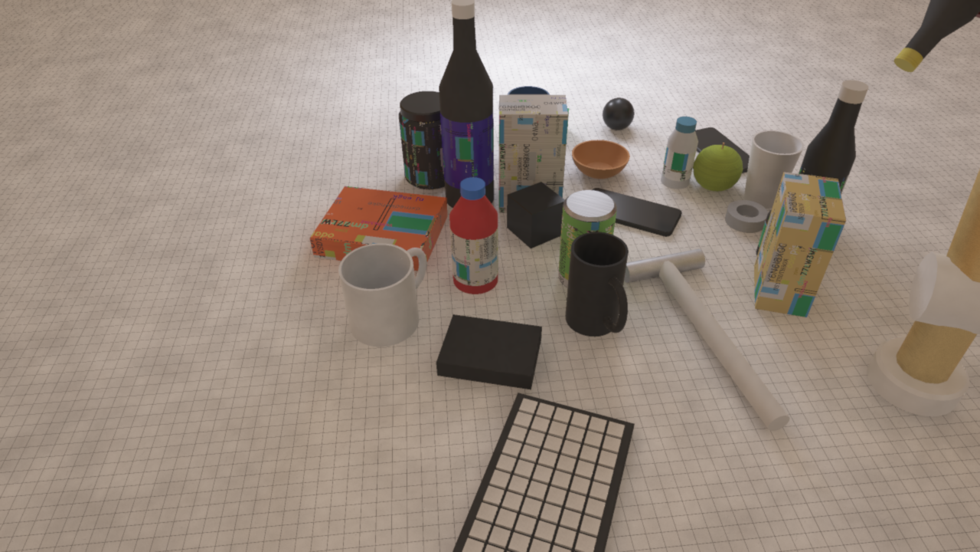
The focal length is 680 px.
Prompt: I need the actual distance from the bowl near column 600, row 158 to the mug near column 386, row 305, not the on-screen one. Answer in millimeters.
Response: Straight line: 520 millimeters.

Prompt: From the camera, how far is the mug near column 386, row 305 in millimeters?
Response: Estimated at 788 millimeters.

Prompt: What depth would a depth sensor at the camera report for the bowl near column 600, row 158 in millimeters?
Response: Roughly 1140 millimeters.

